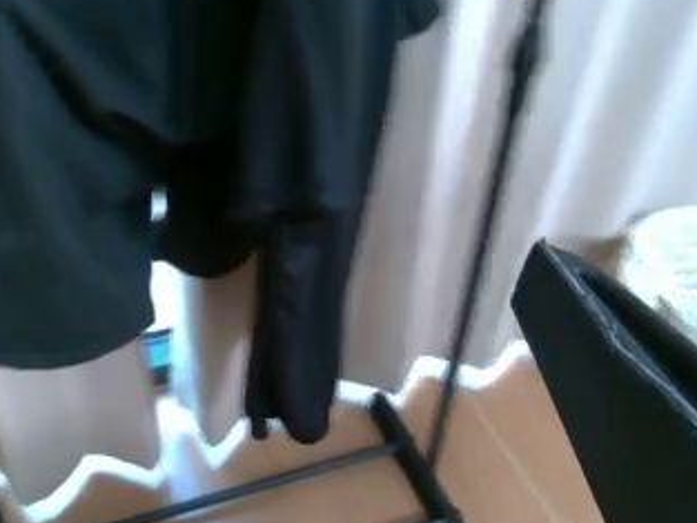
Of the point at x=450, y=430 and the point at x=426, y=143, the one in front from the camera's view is the point at x=426, y=143.
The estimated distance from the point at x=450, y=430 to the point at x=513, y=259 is 0.34 m.
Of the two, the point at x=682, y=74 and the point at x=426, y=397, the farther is the point at x=426, y=397.
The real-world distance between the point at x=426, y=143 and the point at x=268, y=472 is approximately 0.64 m.
